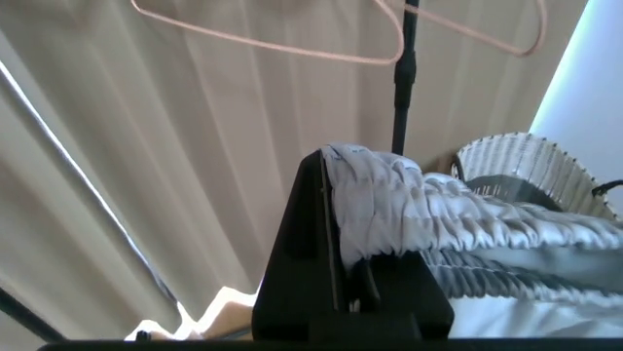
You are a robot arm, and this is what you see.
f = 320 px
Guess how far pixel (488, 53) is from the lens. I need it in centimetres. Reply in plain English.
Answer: The depth of pixel (488, 53) is 86.7 centimetres.
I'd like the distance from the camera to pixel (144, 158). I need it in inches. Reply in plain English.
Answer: Pixel (144, 158) is at a depth of 26.6 inches.
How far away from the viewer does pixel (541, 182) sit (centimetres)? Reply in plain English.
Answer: Pixel (541, 182) has a depth from the camera of 91.1 centimetres.
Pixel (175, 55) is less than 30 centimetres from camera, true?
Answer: no
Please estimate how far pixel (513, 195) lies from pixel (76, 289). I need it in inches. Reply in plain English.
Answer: Going straight from pixel (513, 195) to pixel (76, 289) covers 50.0 inches.
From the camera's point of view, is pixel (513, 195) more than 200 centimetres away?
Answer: no
